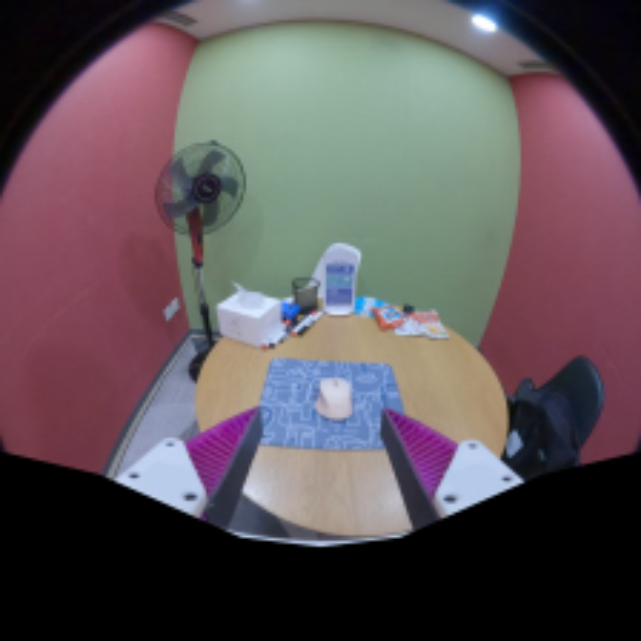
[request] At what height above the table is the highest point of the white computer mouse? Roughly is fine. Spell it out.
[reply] four centimetres
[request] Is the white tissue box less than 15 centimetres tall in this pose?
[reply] yes
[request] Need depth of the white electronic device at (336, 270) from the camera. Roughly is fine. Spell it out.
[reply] seventy-seven centimetres
